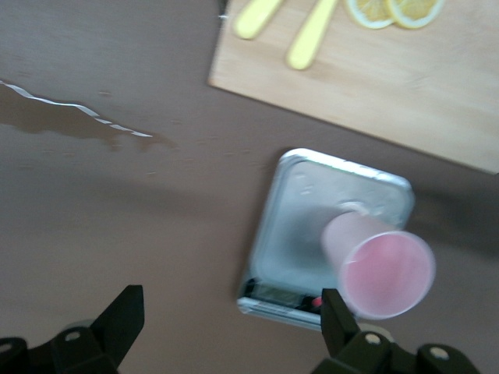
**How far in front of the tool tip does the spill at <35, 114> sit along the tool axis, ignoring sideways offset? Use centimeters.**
It's 16.8 cm.

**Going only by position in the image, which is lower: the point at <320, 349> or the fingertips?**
In the image, the point at <320, 349> appears lower than the fingertips.

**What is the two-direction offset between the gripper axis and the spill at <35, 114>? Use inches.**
Go 8.7 in left and 5.1 in up.

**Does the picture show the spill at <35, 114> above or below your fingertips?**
In the picture, the spill at <35, 114> is above the fingertips.

